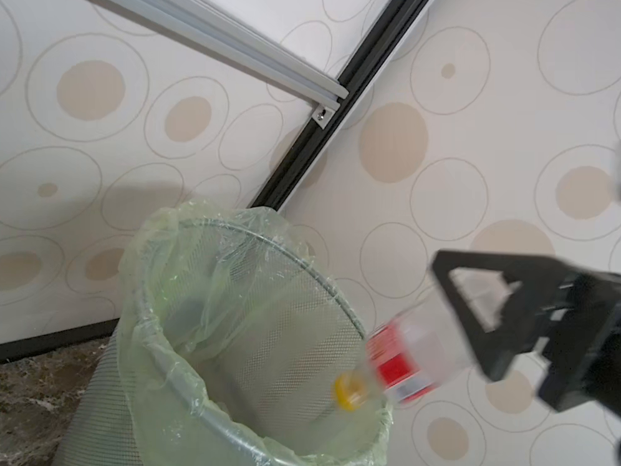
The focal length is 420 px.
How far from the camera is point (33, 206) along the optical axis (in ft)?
1.445

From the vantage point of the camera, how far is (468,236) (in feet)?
1.814

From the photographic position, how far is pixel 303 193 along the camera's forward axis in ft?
2.250

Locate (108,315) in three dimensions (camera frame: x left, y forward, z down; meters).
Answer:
(0.305, 0.643, 0.119)

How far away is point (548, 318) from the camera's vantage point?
19.8cm

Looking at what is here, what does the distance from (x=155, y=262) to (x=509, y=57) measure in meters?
0.475

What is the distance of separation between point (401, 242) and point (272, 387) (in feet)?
0.852

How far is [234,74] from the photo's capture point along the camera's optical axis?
0.491 metres

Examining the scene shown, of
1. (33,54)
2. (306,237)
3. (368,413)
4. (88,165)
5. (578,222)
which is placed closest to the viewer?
(33,54)

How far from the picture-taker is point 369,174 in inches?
24.65

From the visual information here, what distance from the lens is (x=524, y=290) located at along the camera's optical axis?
20.2cm

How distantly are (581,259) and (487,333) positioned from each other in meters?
0.355

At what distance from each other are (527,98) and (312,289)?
344mm

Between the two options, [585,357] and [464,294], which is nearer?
[585,357]

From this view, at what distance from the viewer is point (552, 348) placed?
20.7 centimetres

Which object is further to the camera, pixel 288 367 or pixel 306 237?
pixel 306 237

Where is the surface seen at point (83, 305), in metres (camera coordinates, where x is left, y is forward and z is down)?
(0.316, 0.596, 0.098)

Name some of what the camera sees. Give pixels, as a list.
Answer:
- red-label bottle (403, 364)
